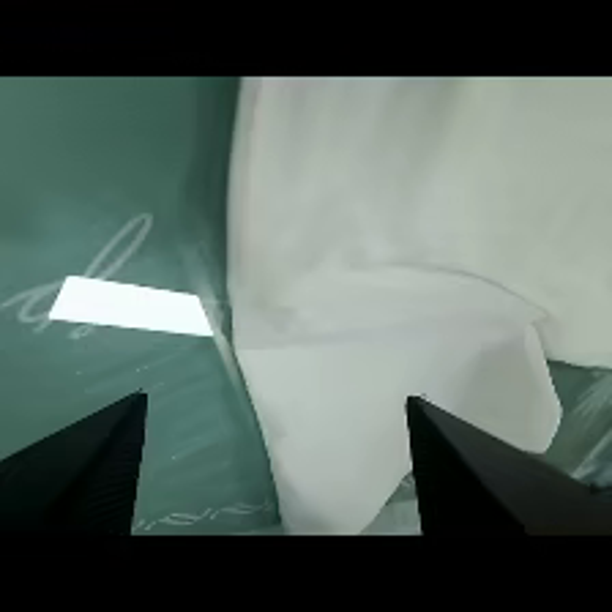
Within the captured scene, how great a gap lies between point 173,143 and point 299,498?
0.225m

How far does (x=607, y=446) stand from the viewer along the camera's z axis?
620 millimetres

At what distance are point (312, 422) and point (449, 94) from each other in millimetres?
154

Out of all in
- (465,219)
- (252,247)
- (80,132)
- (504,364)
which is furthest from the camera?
(504,364)

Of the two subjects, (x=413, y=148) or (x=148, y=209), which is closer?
(x=148, y=209)

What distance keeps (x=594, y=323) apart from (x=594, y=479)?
33.1cm

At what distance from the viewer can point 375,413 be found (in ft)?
1.086

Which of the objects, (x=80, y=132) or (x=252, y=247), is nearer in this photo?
(x=80, y=132)

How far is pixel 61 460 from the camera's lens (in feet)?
0.283

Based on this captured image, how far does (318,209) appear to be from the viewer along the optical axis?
22.1 cm

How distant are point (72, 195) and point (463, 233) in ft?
0.552

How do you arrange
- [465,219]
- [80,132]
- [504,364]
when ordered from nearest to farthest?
[80,132], [465,219], [504,364]

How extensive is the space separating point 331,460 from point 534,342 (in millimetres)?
137

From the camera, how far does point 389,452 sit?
368 millimetres

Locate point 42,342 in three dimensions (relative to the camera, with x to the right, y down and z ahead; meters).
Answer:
(-0.071, 0.008, 0.192)

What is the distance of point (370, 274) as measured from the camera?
259 millimetres

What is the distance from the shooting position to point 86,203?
0.171m

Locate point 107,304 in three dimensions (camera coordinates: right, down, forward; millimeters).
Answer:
(-53, -4, 196)

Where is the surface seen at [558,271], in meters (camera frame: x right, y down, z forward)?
(0.143, -0.024, 0.344)

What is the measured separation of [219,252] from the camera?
8.18 inches

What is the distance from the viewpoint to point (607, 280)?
0.383 meters
